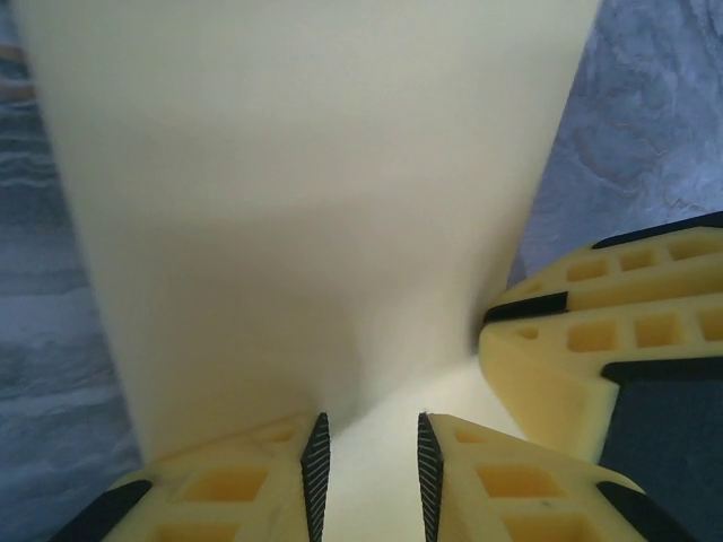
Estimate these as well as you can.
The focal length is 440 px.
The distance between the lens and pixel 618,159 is 6.0 inches.
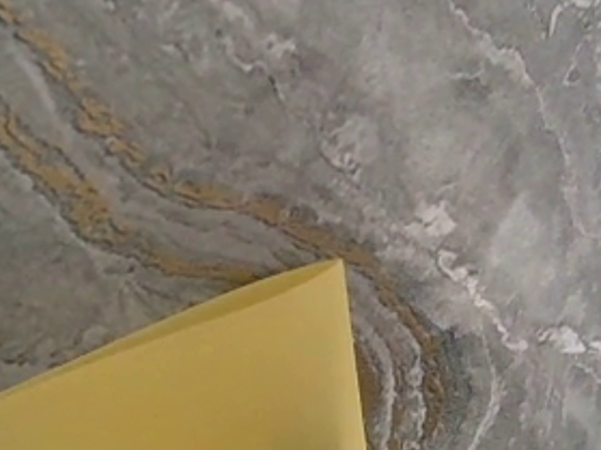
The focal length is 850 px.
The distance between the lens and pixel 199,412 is 3.2 inches.
